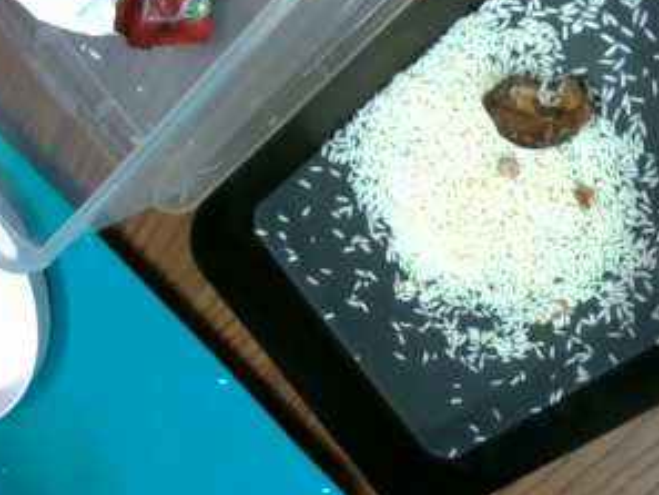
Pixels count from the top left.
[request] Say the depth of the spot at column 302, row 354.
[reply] about 37.4 cm
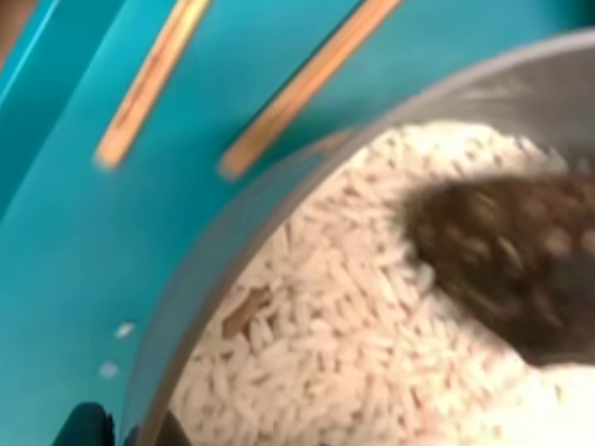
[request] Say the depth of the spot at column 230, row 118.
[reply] about 19.5 cm
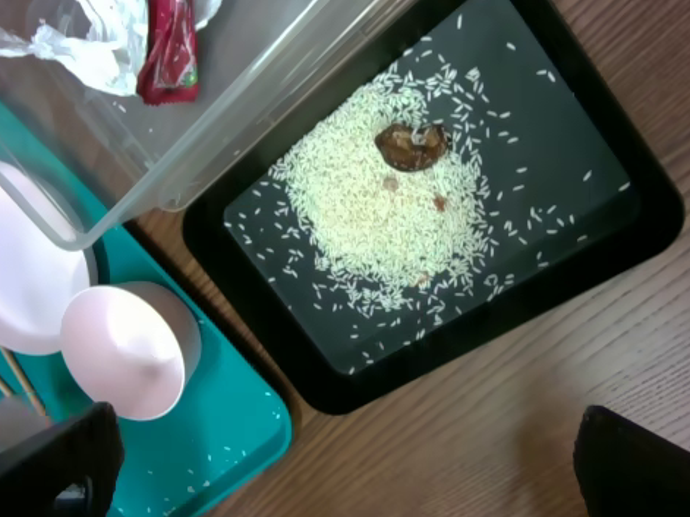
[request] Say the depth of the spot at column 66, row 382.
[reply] about 48.0 cm
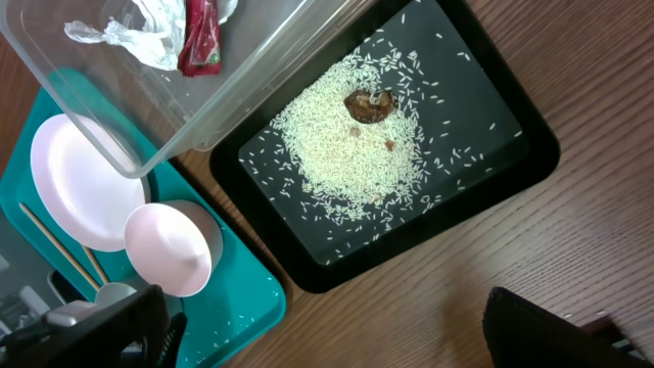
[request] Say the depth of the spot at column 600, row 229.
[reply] about 28.9 cm
